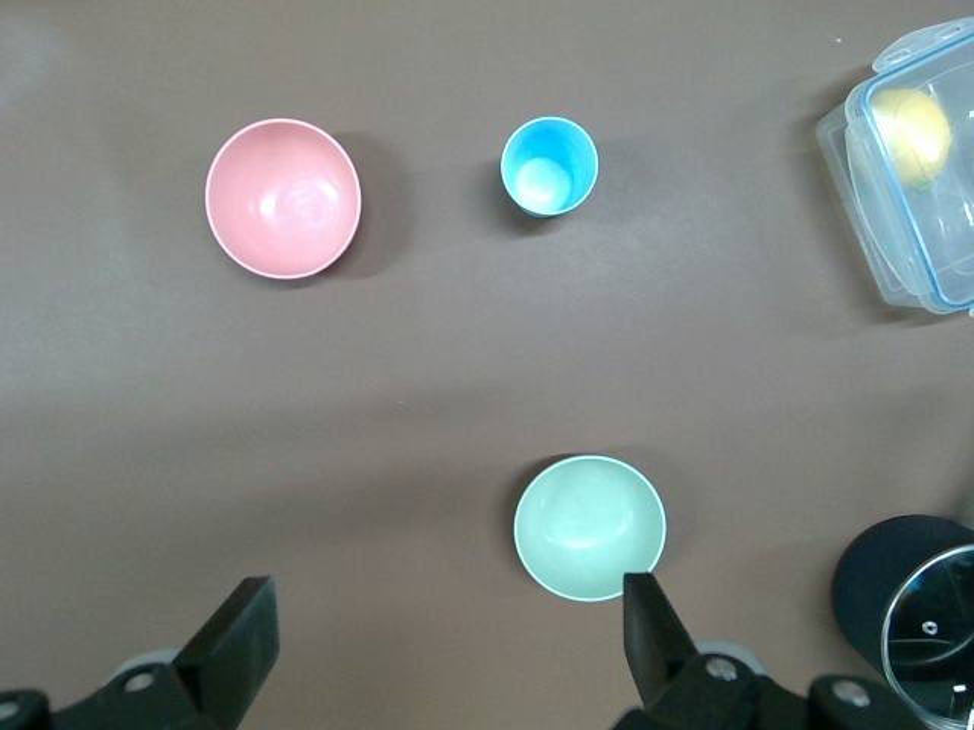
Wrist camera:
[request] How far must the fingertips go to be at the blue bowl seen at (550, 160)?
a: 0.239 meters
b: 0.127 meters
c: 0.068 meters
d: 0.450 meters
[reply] d
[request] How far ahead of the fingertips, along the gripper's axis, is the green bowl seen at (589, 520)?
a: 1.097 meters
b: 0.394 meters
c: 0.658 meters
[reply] b
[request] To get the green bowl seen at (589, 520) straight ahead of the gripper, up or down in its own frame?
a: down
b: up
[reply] a
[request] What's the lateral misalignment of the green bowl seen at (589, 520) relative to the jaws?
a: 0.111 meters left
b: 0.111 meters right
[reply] b
